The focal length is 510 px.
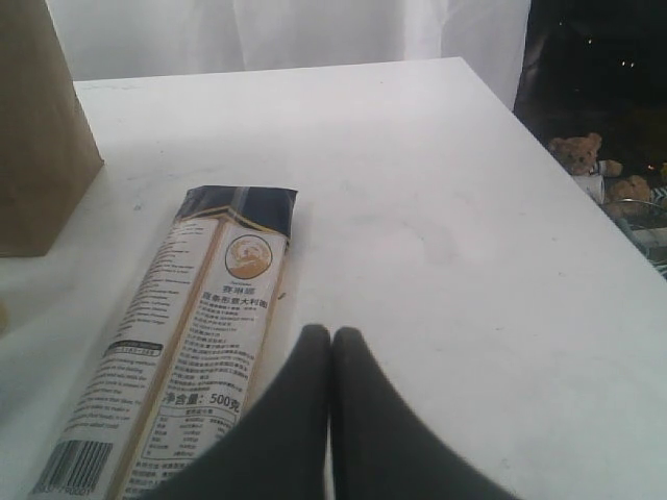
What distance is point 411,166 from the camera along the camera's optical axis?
47.0 cm

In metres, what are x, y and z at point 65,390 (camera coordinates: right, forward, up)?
(-0.150, 0.290, -0.090)

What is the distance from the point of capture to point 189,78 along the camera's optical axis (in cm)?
66.5

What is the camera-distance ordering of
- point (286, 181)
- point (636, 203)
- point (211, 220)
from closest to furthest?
point (211, 220)
point (286, 181)
point (636, 203)

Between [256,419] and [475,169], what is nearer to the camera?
[256,419]

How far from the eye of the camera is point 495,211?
41.0 cm

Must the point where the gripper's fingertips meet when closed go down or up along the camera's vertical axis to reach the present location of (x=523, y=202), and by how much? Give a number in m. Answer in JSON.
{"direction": "up", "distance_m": 0.053}

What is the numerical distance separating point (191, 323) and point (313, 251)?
11.5cm

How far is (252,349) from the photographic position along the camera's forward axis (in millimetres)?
284

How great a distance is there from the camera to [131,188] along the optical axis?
1.504 feet

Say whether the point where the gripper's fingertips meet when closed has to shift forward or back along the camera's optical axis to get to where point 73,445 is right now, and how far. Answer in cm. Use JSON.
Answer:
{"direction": "forward", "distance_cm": 11.2}

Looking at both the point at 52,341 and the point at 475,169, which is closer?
the point at 52,341

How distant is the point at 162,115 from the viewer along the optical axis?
22.78 inches

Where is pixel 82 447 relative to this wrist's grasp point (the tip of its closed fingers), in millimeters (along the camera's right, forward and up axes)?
(-111, 111, -66)

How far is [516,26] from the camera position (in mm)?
752

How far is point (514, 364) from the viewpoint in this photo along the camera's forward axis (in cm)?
29.3

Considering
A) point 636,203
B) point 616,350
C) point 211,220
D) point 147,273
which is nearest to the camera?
point 616,350

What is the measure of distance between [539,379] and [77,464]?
9.15 inches

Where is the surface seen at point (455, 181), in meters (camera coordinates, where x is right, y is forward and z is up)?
(0.107, 0.447, 0.041)

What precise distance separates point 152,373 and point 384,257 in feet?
0.575

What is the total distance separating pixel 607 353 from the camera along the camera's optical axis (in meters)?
0.296

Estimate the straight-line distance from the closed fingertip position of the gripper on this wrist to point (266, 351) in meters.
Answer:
0.194

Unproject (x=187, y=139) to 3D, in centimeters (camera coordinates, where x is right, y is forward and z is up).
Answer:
(-15.0, 53.0, 9.2)

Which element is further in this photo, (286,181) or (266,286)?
(286,181)

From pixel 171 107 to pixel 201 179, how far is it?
0.172m

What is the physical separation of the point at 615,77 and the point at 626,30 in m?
0.297

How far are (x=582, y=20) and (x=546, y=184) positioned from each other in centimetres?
213.4
